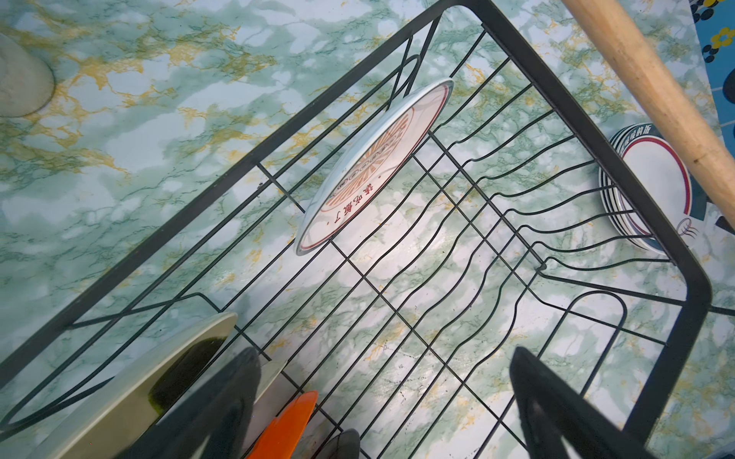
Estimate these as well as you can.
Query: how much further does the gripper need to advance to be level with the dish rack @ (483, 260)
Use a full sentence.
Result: Counting only the direction the gripper points, the dish rack @ (483, 260) is ahead of the jaw tips by 20.8 cm.
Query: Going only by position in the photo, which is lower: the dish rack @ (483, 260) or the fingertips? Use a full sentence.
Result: In the photo, the fingertips appear lower than the dish rack @ (483, 260).
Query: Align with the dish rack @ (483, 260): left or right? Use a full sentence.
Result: Relative to my fingers, the dish rack @ (483, 260) is on my right.
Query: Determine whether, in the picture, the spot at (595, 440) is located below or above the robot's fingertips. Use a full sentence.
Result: In the picture, the spot at (595, 440) is below the robot's fingertips.
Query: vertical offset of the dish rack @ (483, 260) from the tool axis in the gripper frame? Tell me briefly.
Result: Shift 11.2 cm down.
